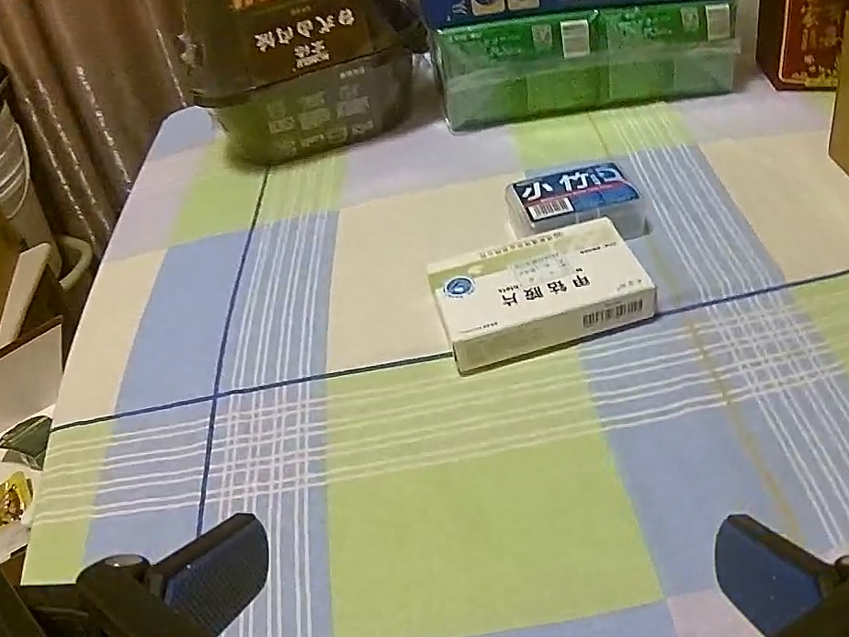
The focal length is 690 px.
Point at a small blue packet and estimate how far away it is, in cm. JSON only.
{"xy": [576, 199], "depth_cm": 43.0}
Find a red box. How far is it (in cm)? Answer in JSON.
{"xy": [824, 9], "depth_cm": 49.9}
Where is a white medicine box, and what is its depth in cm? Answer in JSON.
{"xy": [541, 291], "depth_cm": 38.4}
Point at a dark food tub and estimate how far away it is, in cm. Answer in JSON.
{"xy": [300, 46], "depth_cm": 48.1}
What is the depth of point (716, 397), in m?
0.35
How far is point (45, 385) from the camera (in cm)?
73.1
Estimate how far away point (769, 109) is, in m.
0.55
